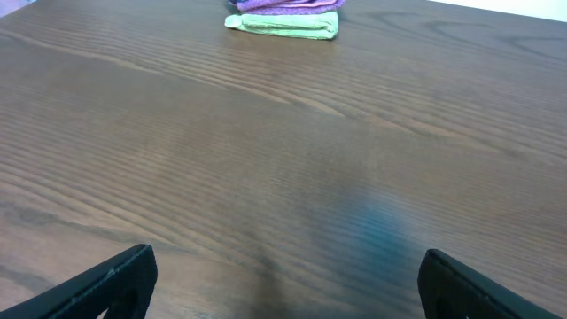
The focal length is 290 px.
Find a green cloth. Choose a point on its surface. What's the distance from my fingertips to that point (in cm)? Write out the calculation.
Where the fingertips would meet: at (282, 261), depth: about 9.5 cm
Green cloth: at (315, 27), depth: about 39.1 cm
Forward = object depth - fingertip depth = 39.1 - 9.5 = 29.6 cm
Right of the fingertips: about 4.2 cm
Down from the fingertips: about -21.5 cm
Distance = sqrt(forward^2 + right^2 + down^2) = sqrt(29.6^2 + 4.2^2 + (-21.5)^2) = 36.8 cm
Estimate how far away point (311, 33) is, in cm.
39.7
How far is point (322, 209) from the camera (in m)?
0.235
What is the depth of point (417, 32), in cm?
42.6
